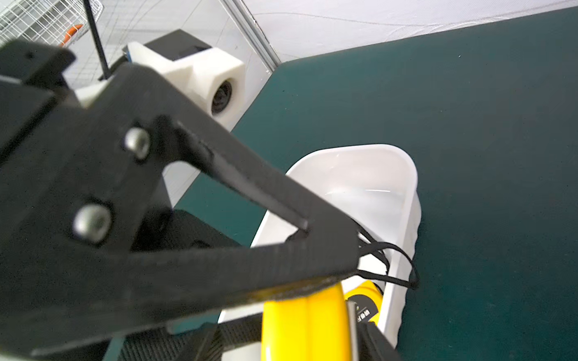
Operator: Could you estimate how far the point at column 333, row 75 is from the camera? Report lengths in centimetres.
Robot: about 57.7 cm
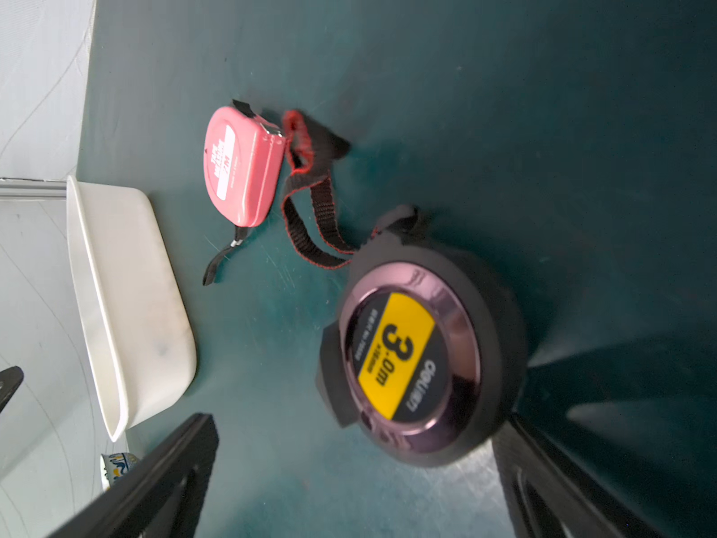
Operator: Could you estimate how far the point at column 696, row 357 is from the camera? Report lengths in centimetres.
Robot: about 7.9 cm
